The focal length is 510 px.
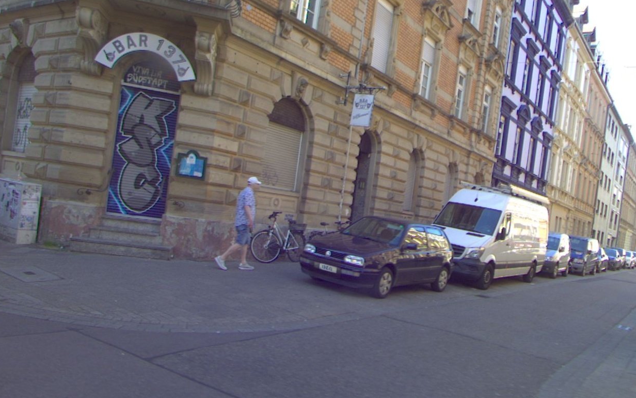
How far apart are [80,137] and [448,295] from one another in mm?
8111

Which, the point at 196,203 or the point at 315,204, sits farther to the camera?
the point at 315,204

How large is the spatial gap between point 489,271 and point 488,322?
190 inches

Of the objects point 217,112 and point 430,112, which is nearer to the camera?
point 217,112

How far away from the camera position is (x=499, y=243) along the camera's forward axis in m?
13.1

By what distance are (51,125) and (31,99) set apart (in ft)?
3.48

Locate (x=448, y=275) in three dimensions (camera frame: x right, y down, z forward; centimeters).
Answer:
(299, 168, 1133)

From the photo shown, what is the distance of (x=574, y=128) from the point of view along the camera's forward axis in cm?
3550

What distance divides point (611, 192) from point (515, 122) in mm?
35906

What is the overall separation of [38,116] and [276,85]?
15.6 feet

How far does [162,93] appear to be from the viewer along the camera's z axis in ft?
35.4

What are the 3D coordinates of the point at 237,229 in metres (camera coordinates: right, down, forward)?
(-1.50, 0.56, 9.97)

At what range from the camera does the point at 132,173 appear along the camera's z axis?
10800mm

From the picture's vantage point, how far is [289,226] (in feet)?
42.0

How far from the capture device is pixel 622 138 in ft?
180

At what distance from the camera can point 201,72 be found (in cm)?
1042

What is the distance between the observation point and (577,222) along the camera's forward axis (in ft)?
132

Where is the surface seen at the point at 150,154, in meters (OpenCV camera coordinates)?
(-3.31, -0.85, 10.84)

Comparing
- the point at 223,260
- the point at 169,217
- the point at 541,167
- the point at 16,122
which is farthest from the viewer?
the point at 541,167

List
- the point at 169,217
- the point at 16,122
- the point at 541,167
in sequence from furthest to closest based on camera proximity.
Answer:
the point at 541,167 → the point at 16,122 → the point at 169,217

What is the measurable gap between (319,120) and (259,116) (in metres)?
2.08

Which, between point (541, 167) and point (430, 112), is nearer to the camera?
point (430, 112)

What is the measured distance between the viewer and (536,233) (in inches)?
629
